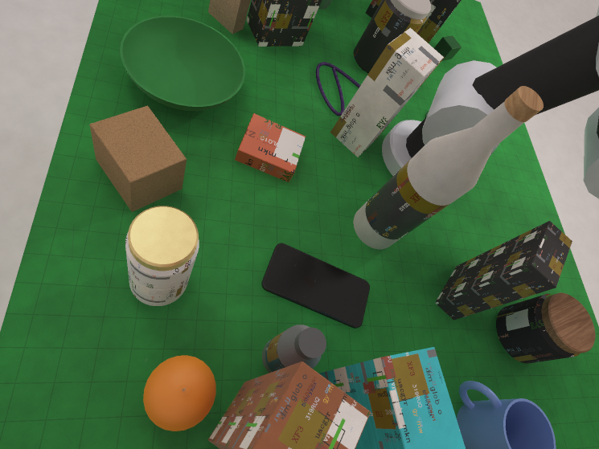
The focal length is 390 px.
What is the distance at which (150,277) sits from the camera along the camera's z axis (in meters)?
0.367

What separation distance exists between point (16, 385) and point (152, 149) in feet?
0.910

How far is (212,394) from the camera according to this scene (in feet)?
1.312

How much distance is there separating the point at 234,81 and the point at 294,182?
187 millimetres

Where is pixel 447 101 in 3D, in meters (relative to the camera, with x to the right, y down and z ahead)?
(0.211, -0.175, 0.552)

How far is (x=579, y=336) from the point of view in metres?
0.536

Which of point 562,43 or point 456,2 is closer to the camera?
point 562,43

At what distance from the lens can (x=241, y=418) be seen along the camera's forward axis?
1.146ft

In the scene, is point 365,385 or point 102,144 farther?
point 102,144

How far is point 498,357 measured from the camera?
598 mm

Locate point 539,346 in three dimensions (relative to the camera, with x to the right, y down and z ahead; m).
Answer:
(0.339, 0.173, 0.552)

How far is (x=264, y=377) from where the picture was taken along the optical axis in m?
0.378

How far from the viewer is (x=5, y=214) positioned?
126.3 cm

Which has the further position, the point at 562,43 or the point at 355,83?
the point at 355,83

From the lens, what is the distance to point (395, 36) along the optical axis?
697 millimetres

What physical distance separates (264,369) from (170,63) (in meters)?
0.479

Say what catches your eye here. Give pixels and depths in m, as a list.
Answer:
- box (506,272): 0.483 m
- bowl (182,63): 0.626 m
- phone (316,285): 0.537 m

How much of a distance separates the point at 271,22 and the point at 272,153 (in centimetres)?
25.6
